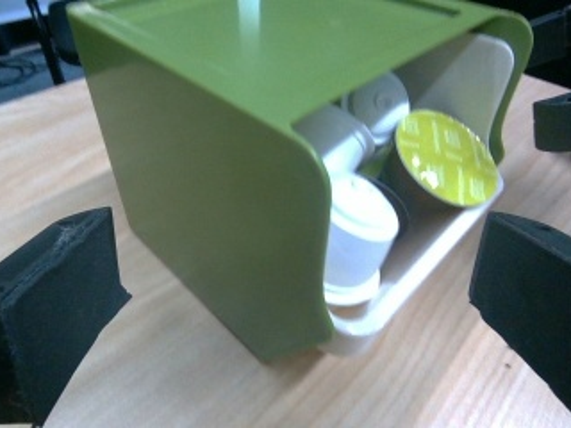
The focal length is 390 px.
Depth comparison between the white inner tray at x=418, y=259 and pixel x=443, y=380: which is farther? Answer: pixel x=443, y=380
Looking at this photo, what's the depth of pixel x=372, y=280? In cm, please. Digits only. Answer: 14.9
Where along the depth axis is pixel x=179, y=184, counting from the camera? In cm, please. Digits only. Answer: 14.9
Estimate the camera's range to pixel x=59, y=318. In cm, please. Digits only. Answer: 6.8
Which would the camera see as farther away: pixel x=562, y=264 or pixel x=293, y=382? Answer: pixel x=293, y=382
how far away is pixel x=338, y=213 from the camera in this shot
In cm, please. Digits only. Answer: 13.4
